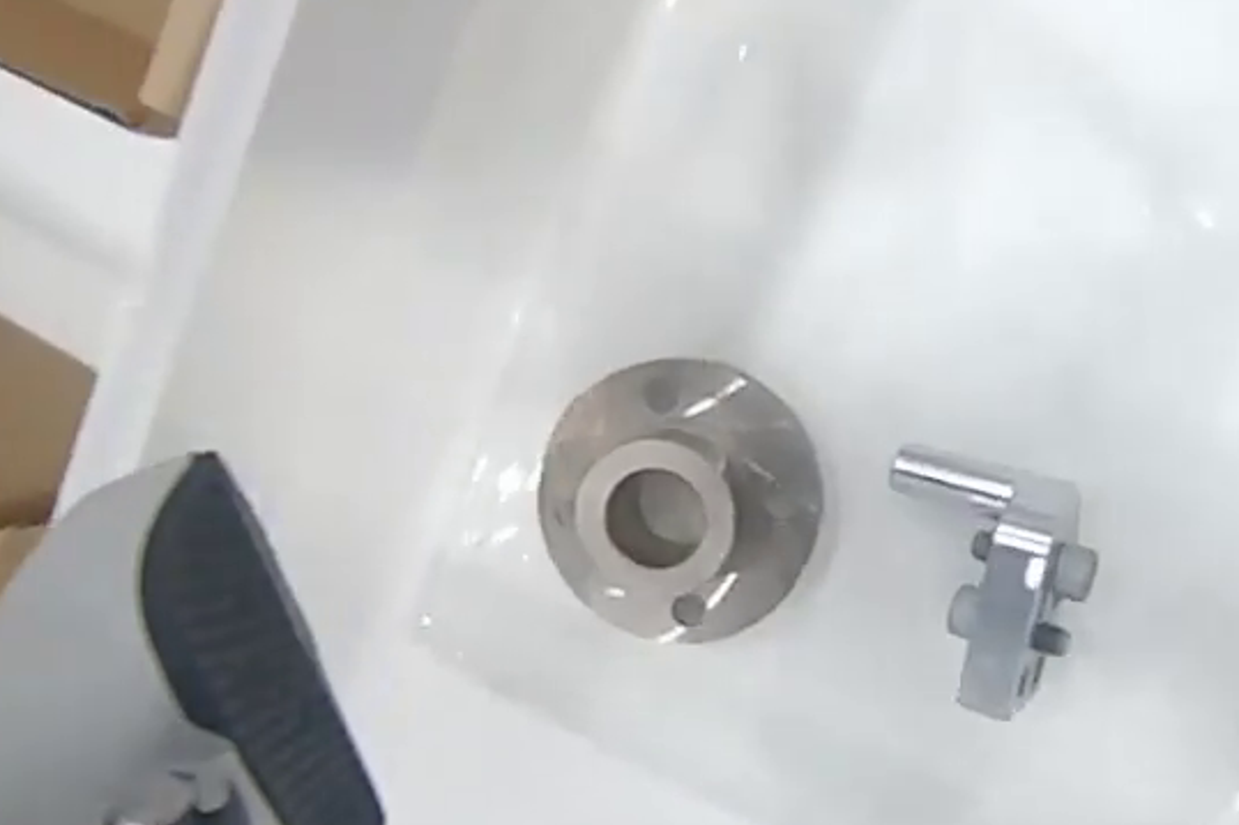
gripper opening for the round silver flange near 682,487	5.4 cm
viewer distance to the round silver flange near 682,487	20.2 cm
